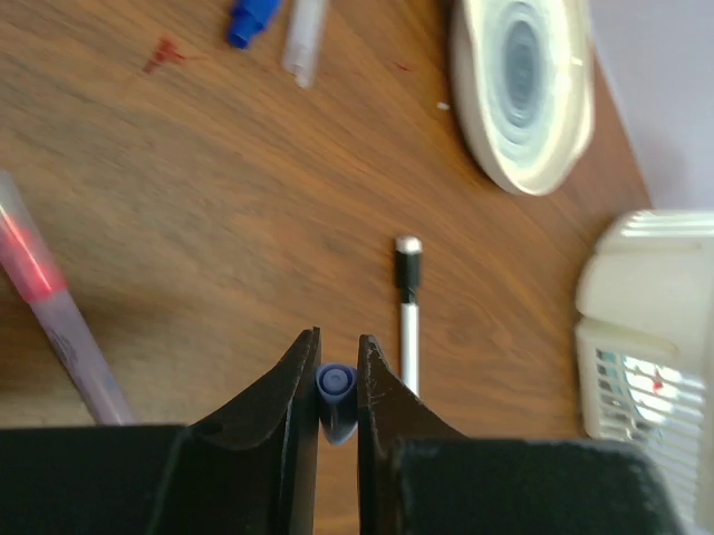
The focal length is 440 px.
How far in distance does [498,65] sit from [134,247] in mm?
265

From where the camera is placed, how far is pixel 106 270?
15.5 centimetres

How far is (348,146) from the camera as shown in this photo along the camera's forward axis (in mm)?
229

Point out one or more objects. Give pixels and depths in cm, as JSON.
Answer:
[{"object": "loose blue cap", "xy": [251, 20], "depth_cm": 17.1}, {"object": "pale cap", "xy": [304, 33], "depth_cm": 19.7}, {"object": "small blue-purple pen cap", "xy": [335, 392], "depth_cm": 11.2}, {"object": "black cap", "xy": [408, 297], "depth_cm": 26.6}]

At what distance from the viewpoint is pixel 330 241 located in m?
0.23

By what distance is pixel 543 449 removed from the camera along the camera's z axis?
32mm

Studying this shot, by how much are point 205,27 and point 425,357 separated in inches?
9.01

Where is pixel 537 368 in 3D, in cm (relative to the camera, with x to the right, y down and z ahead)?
(17.7, 9.9, 44.2)

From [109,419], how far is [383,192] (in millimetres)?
172

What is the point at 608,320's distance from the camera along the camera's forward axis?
0.45 metres

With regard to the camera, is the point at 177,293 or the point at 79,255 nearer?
the point at 79,255

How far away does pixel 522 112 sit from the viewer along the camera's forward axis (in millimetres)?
335

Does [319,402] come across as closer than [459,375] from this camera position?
Yes

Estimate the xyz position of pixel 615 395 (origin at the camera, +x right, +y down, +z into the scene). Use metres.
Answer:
(0.291, 0.144, 0.499)

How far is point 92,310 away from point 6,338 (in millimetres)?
25

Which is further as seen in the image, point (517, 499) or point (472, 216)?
point (472, 216)

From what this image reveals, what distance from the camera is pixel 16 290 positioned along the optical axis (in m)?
0.14

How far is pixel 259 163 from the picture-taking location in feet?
0.63
